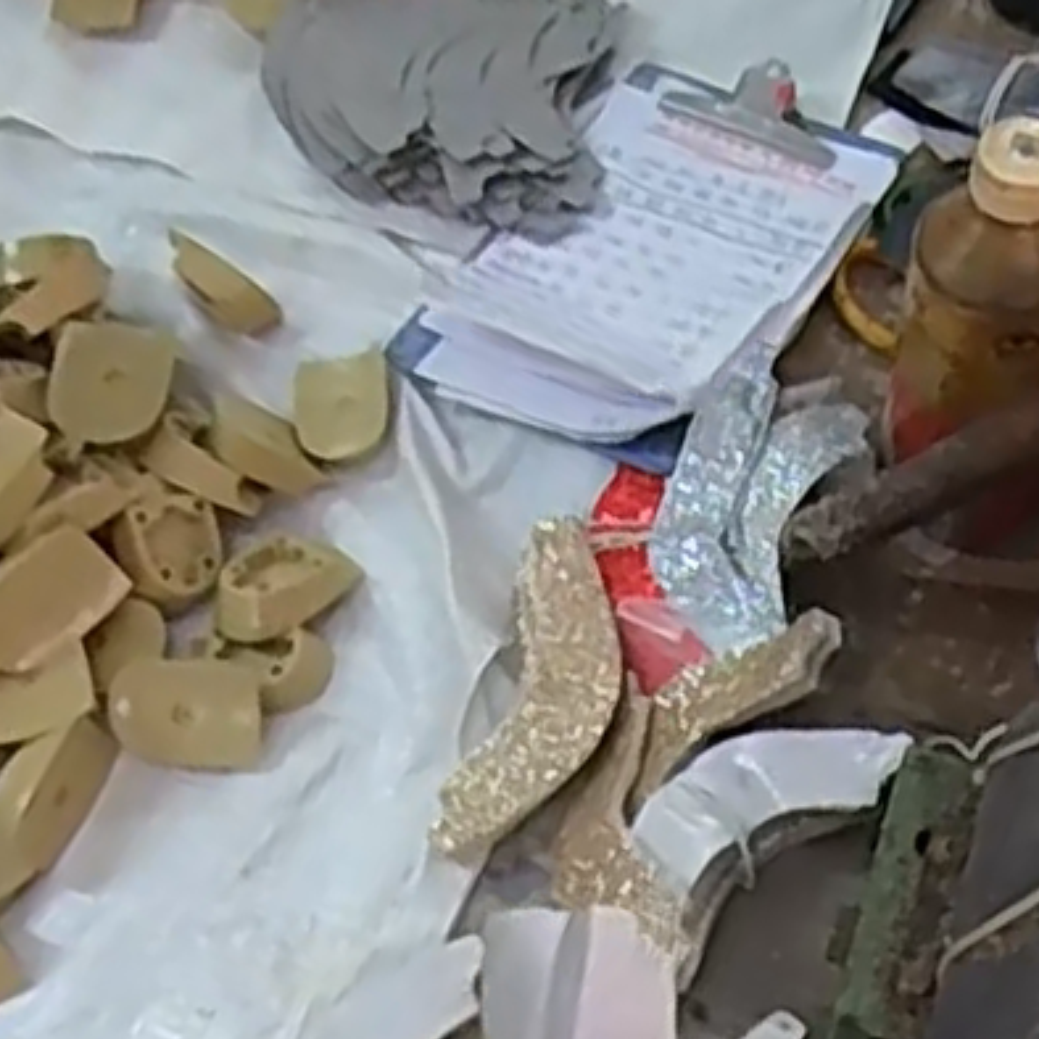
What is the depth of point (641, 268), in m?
0.674
